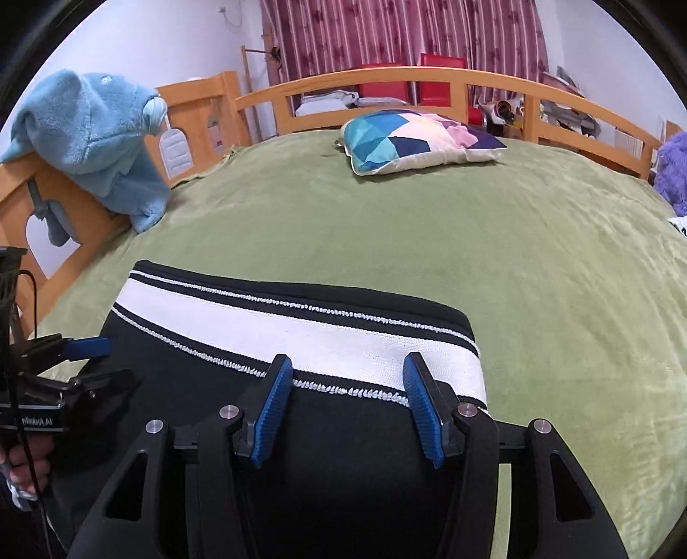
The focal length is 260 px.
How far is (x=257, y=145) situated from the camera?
0.883 metres

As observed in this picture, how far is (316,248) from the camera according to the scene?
0.300 meters

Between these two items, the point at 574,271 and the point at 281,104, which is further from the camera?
the point at 281,104

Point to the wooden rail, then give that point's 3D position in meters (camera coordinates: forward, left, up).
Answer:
[387,75], at (0.655, -0.127, 0.720)

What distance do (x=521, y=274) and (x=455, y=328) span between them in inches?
6.10

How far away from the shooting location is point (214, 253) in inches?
13.02

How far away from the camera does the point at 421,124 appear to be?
44.4 cm

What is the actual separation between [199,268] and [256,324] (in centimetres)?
21.9

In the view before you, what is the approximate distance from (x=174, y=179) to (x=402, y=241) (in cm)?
81.8

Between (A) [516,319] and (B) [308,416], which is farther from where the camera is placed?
(A) [516,319]

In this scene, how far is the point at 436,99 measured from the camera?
1485mm

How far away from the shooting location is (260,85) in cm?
181.9

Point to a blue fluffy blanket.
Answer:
(99, 142)

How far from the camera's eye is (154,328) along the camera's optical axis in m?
0.157

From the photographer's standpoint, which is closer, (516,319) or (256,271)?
(516,319)

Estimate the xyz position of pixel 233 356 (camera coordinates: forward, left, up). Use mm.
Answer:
(137, 65, -35)

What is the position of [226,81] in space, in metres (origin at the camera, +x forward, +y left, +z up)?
(0.731, 0.495, 0.857)

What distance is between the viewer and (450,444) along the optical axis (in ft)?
0.215

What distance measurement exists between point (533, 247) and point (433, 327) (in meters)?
0.227

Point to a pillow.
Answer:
(417, 140)
